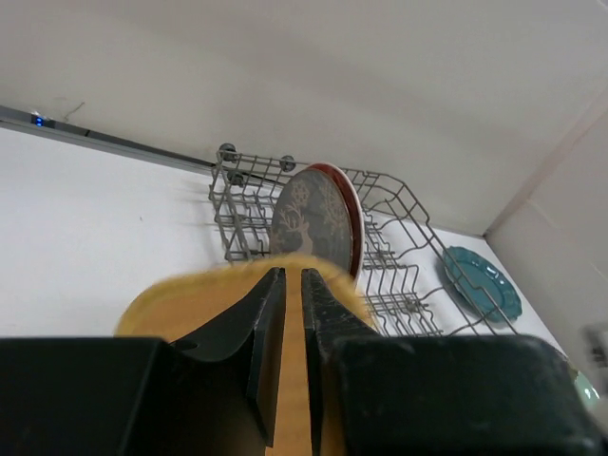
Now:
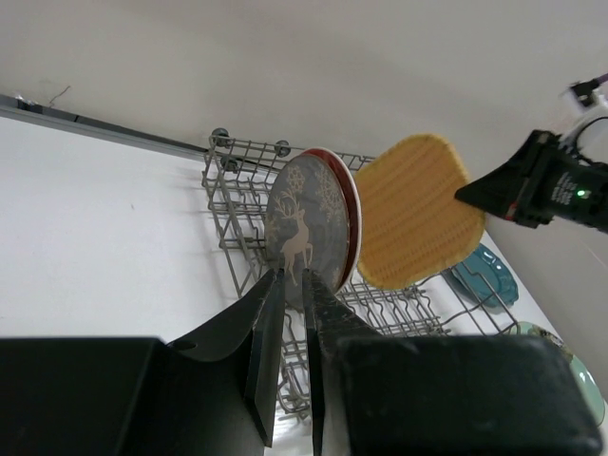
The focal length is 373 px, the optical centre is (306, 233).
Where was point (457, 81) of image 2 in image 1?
[458, 99]
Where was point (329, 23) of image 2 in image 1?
[333, 43]
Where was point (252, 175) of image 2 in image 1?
[257, 189]
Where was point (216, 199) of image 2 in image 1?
[222, 212]
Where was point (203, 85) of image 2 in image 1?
[212, 101]
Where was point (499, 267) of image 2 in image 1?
[502, 282]
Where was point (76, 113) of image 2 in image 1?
[87, 128]
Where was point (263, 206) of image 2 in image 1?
[268, 219]
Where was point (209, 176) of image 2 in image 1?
[216, 189]
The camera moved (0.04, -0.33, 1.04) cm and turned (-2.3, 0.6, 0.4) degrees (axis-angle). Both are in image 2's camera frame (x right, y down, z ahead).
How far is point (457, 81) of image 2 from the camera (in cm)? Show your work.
Match in image 1: (458, 99)
Lens distortion: small
Corrected for the turn = (458, 99) rotated by (2.3, -0.6, -0.4) degrees = (455, 81)
Shift in x = 455 - 457 = -2 px, too small to triangulate
Depth by eye: about 74.1 cm
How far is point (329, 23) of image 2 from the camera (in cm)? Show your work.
Match in image 1: (333, 43)
Lens distortion: small
Corrected for the turn = (333, 43) rotated by (2.3, -0.6, -0.4) degrees = (328, 24)
Shift in x = 328 - 329 = -1 px, too small to triangulate
Depth by eye: about 61.5 cm
